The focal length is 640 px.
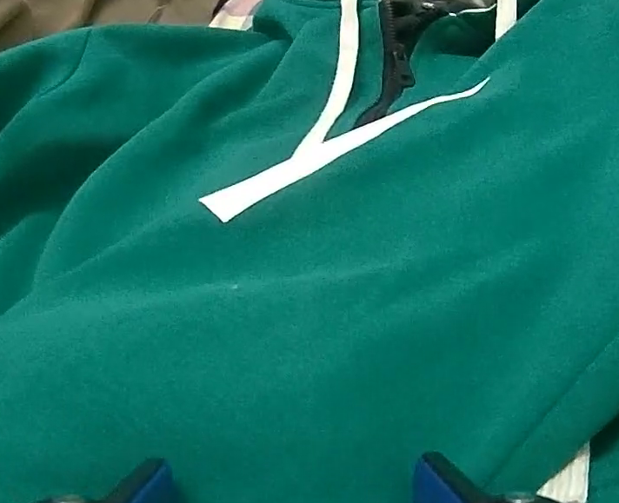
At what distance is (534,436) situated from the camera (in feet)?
0.48

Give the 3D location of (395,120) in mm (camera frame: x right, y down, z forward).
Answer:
(41, -63, 303)

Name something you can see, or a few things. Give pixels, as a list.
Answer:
- large green hoodie [284, 267]

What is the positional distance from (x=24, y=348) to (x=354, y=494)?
10.9cm

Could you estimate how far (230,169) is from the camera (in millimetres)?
324

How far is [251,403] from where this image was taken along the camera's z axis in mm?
149

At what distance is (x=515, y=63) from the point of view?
1.065 feet

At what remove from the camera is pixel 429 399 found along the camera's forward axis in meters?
0.15

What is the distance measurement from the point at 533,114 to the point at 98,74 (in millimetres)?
245

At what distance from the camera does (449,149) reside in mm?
277

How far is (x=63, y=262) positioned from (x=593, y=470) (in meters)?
0.22

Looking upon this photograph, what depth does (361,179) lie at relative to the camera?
0.27 meters

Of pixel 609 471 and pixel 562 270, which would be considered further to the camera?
pixel 562 270

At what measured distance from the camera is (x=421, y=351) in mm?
168

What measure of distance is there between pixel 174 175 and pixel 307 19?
178 millimetres

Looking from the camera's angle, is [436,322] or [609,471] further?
[436,322]

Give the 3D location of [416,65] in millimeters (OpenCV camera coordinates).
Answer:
(68, -119, 397)
